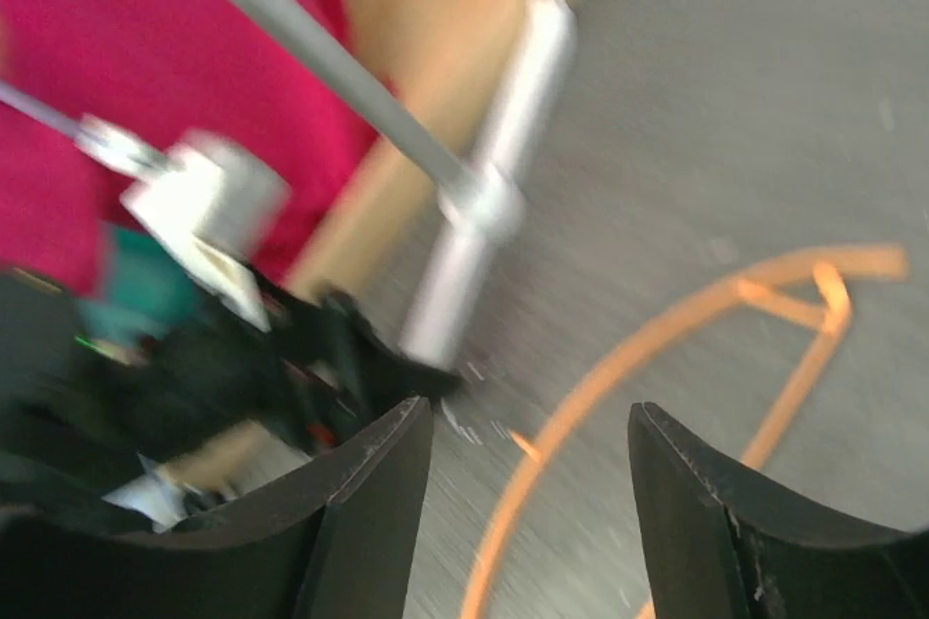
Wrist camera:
The left/right gap between the gripper fingers and the magenta shirt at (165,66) measures 0.248 meters to the left.
The approach-axis offset between the TCP and the magenta shirt is 0.320 meters.
